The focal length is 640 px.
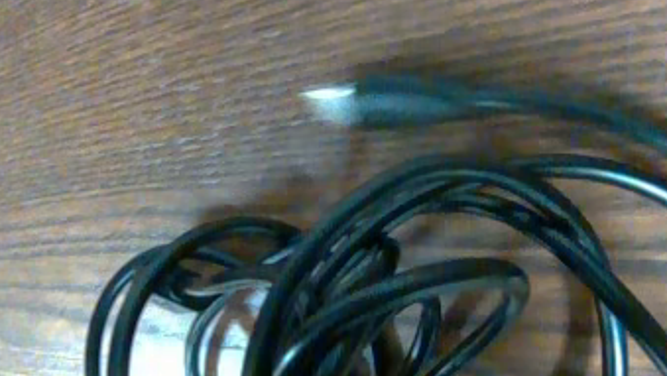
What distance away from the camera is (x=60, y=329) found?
7.02 inches

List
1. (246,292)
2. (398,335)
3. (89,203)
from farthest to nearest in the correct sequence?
(89,203), (246,292), (398,335)

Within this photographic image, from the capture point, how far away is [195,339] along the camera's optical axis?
0.481 ft

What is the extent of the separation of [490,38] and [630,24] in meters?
0.020

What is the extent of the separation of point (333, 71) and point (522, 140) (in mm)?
37

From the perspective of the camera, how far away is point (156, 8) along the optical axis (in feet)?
0.462

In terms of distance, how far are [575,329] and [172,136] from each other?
9.2 cm

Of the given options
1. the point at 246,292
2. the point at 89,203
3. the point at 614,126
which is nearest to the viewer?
the point at 614,126

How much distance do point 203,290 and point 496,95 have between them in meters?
0.074

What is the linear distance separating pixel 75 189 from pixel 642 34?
0.438 ft

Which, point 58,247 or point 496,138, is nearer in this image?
point 496,138

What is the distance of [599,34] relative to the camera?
9.9cm

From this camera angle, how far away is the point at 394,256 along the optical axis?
113 millimetres

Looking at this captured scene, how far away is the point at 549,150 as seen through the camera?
10.5 cm

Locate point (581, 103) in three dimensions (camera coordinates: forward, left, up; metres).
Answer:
(0.100, -0.037, 0.013)

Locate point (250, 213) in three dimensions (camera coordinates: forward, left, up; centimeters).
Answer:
(13.7, 1.8, -0.6)

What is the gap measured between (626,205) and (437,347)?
0.040 metres

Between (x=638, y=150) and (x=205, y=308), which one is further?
(x=205, y=308)

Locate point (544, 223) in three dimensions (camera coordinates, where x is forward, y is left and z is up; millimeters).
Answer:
(101, -32, -6)

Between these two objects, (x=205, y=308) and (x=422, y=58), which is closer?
(x=422, y=58)

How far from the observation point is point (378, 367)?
0.118 meters

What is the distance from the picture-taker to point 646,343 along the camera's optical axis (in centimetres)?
9.5

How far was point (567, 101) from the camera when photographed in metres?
0.101
